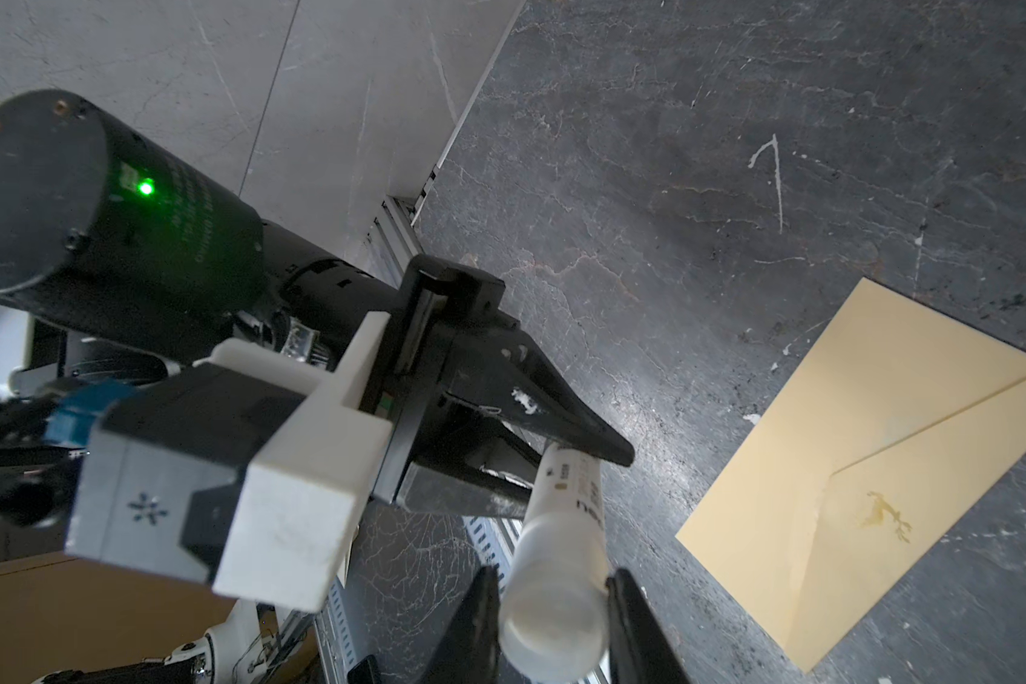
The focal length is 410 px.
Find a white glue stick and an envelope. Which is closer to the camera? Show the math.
White glue stick: pixel (554, 626), depth ≈ 8.4 cm
Envelope: pixel (910, 409), depth ≈ 24.3 cm
Depths: 8.4 < 24.3
Closer: white glue stick
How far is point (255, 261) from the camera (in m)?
0.155
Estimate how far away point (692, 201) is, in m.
0.335
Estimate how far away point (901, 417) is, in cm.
24.6
